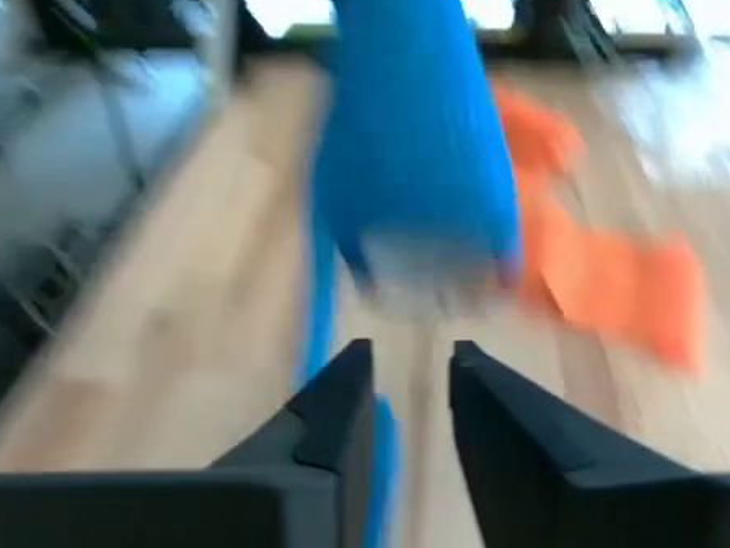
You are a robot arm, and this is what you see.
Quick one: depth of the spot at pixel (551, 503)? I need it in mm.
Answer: 61 mm.
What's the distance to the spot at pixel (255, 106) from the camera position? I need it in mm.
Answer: 565 mm.
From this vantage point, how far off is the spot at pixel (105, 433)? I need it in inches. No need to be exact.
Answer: 11 in.
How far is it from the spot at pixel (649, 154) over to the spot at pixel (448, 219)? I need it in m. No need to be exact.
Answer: 0.45 m.
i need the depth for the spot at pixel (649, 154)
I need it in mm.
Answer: 486 mm.
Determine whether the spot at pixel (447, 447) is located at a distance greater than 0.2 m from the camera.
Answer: Yes.
